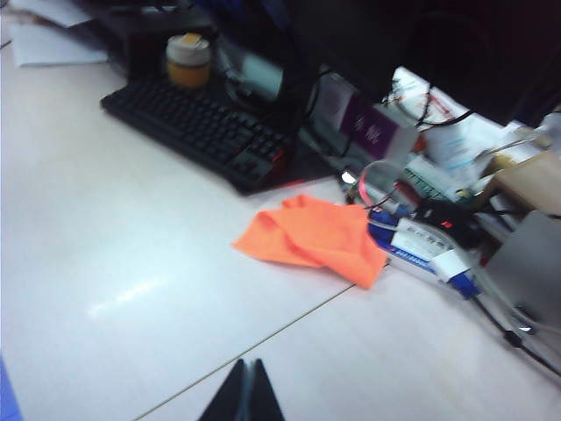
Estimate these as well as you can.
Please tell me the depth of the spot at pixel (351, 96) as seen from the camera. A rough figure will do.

71 cm

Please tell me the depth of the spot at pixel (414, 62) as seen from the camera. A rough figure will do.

73 cm

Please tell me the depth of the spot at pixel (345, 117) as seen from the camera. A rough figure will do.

73 cm

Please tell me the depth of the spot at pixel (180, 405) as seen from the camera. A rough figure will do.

42 cm

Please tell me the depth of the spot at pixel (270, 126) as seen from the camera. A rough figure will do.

78 cm

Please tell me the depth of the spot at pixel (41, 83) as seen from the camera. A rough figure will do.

81 cm

